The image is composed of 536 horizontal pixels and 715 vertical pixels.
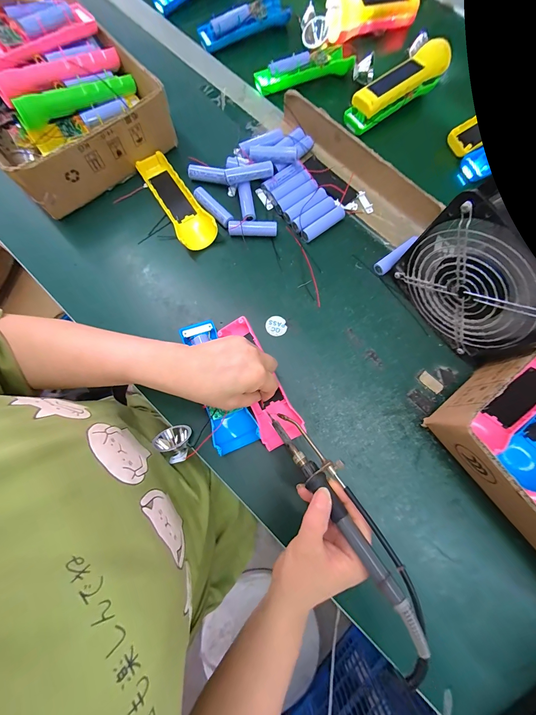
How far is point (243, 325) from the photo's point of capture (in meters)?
0.34

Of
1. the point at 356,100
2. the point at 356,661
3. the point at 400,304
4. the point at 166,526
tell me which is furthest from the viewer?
the point at 356,661

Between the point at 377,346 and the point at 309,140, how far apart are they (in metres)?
0.31

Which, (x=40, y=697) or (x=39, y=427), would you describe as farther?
(x=39, y=427)

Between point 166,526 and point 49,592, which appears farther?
point 166,526

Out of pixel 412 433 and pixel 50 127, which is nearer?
pixel 412 433

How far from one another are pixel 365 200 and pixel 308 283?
14.7 centimetres

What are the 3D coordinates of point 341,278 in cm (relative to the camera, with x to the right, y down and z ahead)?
(10.0, -10.9, 38.0)

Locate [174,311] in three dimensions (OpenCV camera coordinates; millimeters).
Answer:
(-124, -61, 368)

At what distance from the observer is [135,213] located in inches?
15.57

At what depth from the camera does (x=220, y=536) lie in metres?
0.36

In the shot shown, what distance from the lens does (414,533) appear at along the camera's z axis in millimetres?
314

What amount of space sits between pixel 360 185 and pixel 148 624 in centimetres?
51.8

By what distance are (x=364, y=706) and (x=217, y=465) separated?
0.86m

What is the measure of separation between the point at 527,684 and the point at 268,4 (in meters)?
0.96

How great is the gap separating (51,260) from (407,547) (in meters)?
0.57

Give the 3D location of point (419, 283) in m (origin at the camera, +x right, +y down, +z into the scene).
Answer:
(0.181, -0.089, 0.331)

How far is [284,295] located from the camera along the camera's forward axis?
370mm

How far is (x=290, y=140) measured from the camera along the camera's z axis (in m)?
0.40

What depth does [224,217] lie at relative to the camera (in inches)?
14.76

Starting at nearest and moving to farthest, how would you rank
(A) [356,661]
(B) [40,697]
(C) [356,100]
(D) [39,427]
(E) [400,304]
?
(B) [40,697] → (D) [39,427] → (E) [400,304] → (C) [356,100] → (A) [356,661]

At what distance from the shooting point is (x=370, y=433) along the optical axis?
33.7 centimetres

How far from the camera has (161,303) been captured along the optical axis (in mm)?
370
